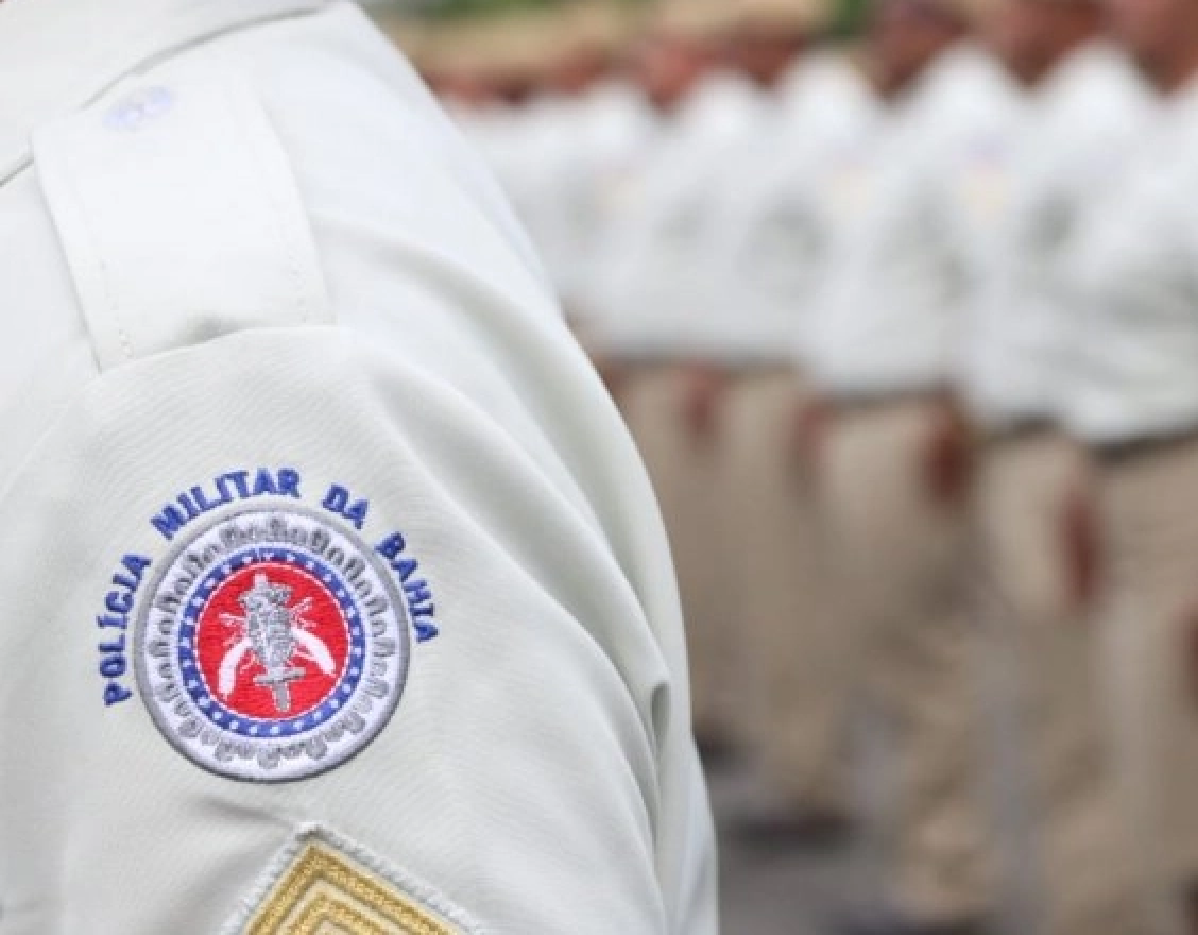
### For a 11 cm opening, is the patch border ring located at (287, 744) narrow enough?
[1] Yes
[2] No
1

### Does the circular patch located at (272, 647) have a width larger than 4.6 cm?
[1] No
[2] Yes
2

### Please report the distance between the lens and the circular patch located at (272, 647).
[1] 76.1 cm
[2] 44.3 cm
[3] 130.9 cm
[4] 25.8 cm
3

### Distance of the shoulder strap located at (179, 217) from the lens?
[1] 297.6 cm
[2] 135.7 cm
2

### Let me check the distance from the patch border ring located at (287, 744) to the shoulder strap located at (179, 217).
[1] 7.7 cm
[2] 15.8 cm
2

